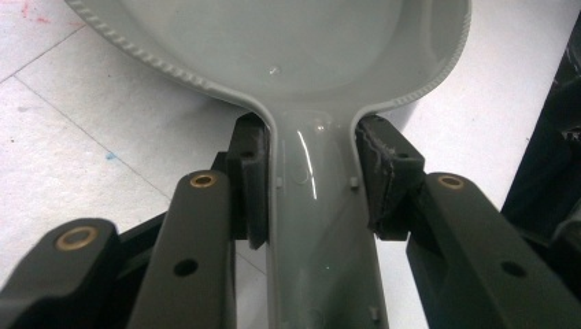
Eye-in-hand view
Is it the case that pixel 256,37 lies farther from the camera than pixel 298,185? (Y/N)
Y
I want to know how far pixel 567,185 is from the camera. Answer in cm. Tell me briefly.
That's 29.7 centimetres.
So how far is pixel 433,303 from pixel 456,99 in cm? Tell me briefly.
About 13.0 centimetres.
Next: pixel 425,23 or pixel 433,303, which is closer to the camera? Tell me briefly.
Pixel 433,303 is nearer.
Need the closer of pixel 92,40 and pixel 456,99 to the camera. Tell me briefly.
Pixel 92,40 is closest.
